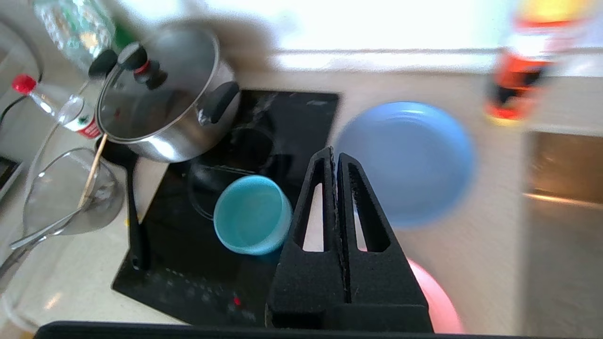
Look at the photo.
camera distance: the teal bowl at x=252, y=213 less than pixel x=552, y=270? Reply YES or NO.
NO
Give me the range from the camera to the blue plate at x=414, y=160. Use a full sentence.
The blue plate at x=414, y=160 lies at roughly 45.8 centimeters from the camera.
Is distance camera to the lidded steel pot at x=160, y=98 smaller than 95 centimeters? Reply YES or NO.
YES
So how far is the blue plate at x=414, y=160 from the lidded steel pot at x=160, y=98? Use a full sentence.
The straight-line distance between the blue plate at x=414, y=160 and the lidded steel pot at x=160, y=98 is 42.1 centimeters.
